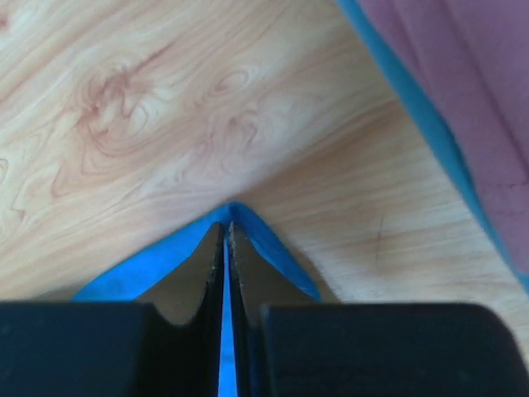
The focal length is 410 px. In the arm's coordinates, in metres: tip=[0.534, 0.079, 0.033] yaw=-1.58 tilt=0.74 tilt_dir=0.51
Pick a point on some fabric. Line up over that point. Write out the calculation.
Fabric: at (495, 36)
Where the gripper would land: (236, 227)
Error right in the picture ~ 0.070 m
Error up in the picture ~ 0.063 m
Picture right, in the arm's axes = (cos(yaw), sin(yaw)) = (cos(-1.58), sin(-1.58)) = (-0.009, -1.000)
Picture up, in the arm's axes = (-sin(yaw), cos(yaw)) = (1.000, -0.009)
Move = error right * picture right + error up * picture up = 0.070 * (-0.009, -1.000) + 0.063 * (1.000, -0.009) = (0.062, -0.071) m
Target = tip + move = (0.534, 0.079) + (0.062, -0.071) = (0.596, 0.008) m
Distance to move = sqrt(0.062**2 + (-0.071)**2) = 0.094 m
Lined up before the move (within 0.02 m)? 0.094 >= 0.02, so no
